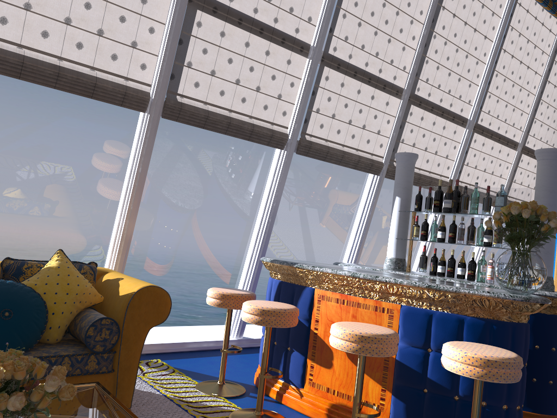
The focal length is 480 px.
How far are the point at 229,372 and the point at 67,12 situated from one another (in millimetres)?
3188

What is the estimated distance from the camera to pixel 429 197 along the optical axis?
4434 millimetres

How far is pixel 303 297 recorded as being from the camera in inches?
143

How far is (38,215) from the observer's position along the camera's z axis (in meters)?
22.2

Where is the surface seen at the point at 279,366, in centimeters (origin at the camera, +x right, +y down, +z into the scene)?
(-7, 118, 373)

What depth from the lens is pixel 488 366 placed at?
7.62 feet

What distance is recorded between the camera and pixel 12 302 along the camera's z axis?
8.89 feet

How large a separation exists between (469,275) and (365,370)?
1413 millimetres

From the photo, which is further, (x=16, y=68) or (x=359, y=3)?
(x=359, y=3)

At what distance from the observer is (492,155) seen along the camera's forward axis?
738 cm

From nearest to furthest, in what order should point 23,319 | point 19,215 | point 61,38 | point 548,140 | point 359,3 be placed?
point 23,319
point 61,38
point 359,3
point 548,140
point 19,215

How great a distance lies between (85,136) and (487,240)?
2287 cm

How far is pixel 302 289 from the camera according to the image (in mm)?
3655

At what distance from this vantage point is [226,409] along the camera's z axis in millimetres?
3381

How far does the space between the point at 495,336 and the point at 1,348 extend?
2.77m

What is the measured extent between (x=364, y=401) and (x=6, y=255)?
2278 centimetres

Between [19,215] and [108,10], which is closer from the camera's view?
[108,10]

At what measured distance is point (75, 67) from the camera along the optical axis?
3.64m

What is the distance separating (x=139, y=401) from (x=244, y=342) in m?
2.09

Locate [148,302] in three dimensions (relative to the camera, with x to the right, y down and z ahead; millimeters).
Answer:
(-894, 564, 3069)

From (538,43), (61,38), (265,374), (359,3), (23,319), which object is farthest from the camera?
(538,43)

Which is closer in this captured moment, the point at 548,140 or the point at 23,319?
the point at 23,319

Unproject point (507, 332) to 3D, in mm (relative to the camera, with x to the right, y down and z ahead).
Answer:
(1285, 696, 2831)
